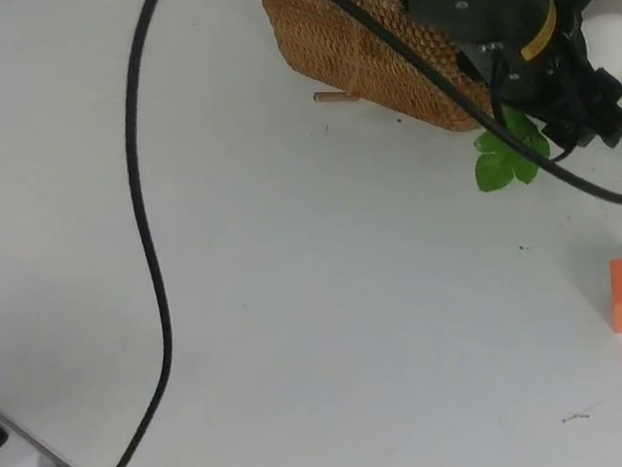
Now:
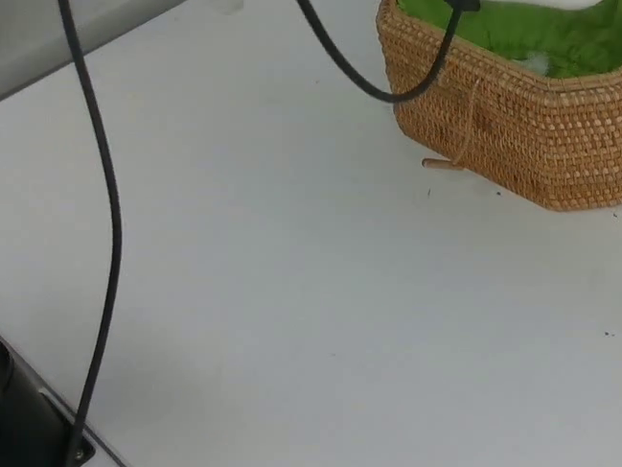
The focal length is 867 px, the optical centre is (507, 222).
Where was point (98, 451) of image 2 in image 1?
[11, 435]
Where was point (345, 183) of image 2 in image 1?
[238, 129]
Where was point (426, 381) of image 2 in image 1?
[345, 319]
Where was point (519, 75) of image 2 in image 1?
out of view
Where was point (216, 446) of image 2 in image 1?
[135, 414]
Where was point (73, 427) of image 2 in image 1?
out of view
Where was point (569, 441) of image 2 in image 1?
[494, 359]
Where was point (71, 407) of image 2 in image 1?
out of view
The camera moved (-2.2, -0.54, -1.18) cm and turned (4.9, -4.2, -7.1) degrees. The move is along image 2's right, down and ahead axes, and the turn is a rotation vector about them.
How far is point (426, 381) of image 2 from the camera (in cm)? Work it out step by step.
Match in image 1: (345, 319)
Lens distortion: small
Without the rotation = (345, 319) rotated by (-4.9, 4.2, 7.1) degrees = (393, 376)
Parallax in x = 393 − 426 = -33 px
Pixels from centre = 393 − 507 = -114 px
Depth = (focal length × move right − pixels from centre × move ahead) / parallax = (867 × (-2.2) − (-114) × (-1.18)) / (-33) = (-1907.4 − 134.52) / (-33) = -2041.92 / (-33) = 61.9 cm
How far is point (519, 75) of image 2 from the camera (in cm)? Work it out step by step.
Match in image 1: out of view, so can't triangulate
Estimated depth ≈ 65.3 cm
